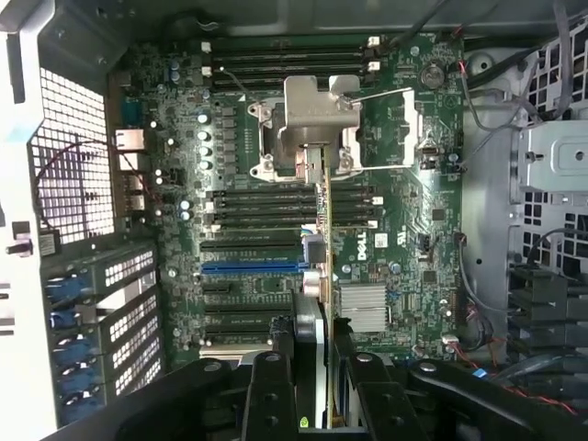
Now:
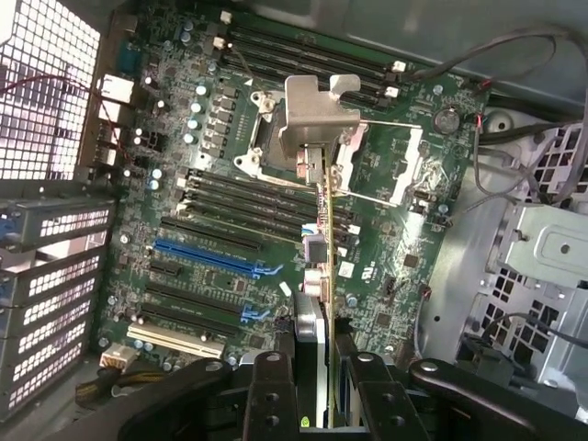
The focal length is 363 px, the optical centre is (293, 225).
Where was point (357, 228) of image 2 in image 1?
[380, 198]
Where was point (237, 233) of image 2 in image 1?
[272, 237]
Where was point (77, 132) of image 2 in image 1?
[107, 188]
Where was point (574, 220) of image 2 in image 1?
[580, 127]
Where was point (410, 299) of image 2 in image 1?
[448, 250]
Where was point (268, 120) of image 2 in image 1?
[270, 127]
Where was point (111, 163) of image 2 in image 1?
[142, 207]
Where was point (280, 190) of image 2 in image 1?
[300, 186]
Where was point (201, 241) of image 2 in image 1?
[242, 254]
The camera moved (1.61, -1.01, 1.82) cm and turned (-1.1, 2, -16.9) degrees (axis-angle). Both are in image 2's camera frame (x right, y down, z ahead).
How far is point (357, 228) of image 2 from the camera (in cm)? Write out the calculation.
In image 1: (380, 198)
Lens distortion: small
With the camera's turn undone = (380, 198) rotated by (1.1, -2, 16.9) degrees = (372, 216)
Shift in x = 372 - 357 = 15 px
Pixels from centre = 372 - 293 = 79 px
Depth = (focal length × move right - pixels from centre × move ahead) / shift = (363 × 1.61 - 79 × 1.82) / 15 = (584.43 - 143.78) / 15 = 440.65 / 15 = 29.4 cm
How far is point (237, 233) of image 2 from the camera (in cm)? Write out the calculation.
In image 1: (272, 237)
Lens distortion: small
With the camera's turn undone = (272, 237) rotated by (1.1, -2, 16.9) degrees = (258, 222)
Shift in x = 258 - 237 = 21 px
Pixels from centre = 258 - 293 = -35 px
Depth = (focal length × move right - pixels from centre × move ahead) / shift = (363 × 1.61 - (-35) × 1.82) / 21 = (584.43 - (-63.7)) / 21 = 648.13 / 21 = 30.9 cm
